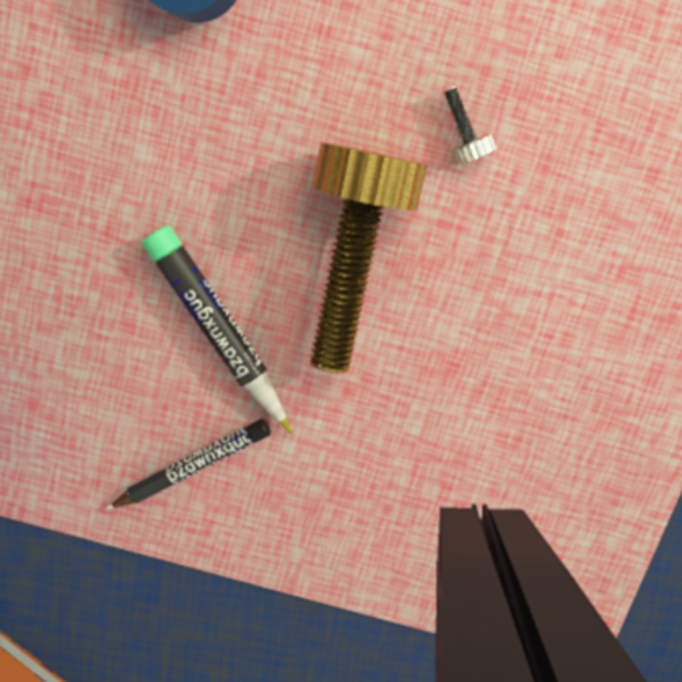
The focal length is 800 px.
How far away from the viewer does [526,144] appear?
1.223 ft

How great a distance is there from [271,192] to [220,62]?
6.2 centimetres

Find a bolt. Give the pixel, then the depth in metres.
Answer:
(355,238), 0.356 metres

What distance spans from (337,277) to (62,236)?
139 mm

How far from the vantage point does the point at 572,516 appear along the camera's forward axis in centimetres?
41.9

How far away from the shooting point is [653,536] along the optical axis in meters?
0.42

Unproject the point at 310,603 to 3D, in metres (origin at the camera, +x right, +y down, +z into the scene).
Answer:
(-0.017, 0.145, 0.438)

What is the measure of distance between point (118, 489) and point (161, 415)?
0.05 metres

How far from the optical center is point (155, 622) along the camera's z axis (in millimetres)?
444

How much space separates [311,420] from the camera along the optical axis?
0.41 metres

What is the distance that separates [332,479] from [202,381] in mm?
85

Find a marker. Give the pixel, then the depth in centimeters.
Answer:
(214, 319), 38.2 centimeters

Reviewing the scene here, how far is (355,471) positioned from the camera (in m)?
0.42

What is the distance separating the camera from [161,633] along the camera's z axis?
445 mm

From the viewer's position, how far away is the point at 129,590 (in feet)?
1.44

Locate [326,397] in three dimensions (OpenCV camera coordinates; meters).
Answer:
(-0.007, 0.029, 0.407)

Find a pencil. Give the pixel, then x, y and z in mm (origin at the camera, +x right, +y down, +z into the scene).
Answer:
(194, 463), at (-75, 63, 408)
